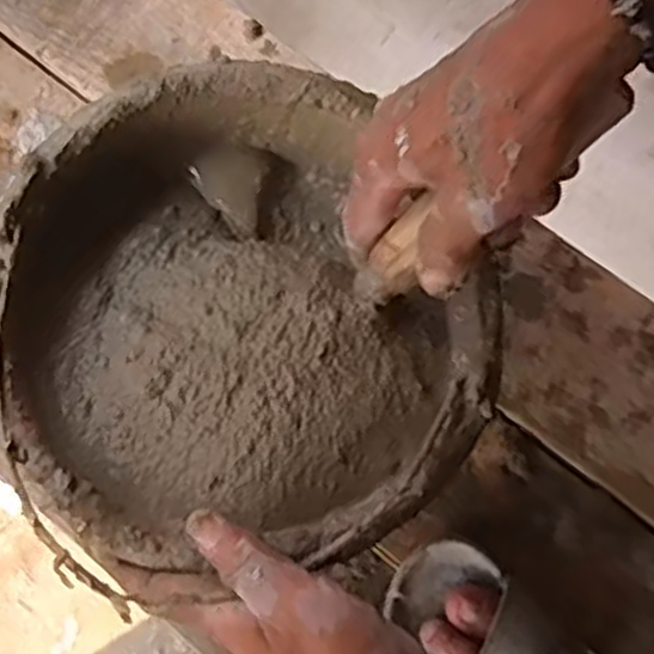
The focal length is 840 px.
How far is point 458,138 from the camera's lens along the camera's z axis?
1.043 feet

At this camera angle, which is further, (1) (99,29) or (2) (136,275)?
(1) (99,29)

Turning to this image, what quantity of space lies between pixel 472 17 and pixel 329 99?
22.04 inches

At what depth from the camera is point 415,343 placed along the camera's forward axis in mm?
419

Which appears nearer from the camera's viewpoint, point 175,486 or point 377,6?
point 175,486

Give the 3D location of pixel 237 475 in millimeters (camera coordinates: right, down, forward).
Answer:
(-43, 67, 393)

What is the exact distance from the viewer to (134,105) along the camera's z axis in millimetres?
418

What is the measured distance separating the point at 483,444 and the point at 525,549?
0.218 ft

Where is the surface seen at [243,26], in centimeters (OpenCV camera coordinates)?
(-6.0, -21.4, 58.5)

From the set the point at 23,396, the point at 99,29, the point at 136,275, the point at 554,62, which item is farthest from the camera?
the point at 99,29

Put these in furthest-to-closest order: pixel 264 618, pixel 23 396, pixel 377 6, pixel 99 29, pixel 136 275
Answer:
pixel 377 6 → pixel 99 29 → pixel 136 275 → pixel 23 396 → pixel 264 618

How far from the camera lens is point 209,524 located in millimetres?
360

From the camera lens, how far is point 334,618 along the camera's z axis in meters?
0.34

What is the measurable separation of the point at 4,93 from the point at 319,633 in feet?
1.40

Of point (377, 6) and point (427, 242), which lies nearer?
point (427, 242)

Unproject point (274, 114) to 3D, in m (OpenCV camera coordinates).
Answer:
(-0.029, -0.115, 0.448)

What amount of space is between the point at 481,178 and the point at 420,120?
0.107 feet

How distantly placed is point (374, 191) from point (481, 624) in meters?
0.29

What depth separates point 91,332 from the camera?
1.367 feet

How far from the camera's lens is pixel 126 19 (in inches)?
22.62

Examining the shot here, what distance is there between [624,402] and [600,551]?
9.3 cm

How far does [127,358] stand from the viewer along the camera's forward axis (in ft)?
1.34

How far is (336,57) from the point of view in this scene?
110.9 cm
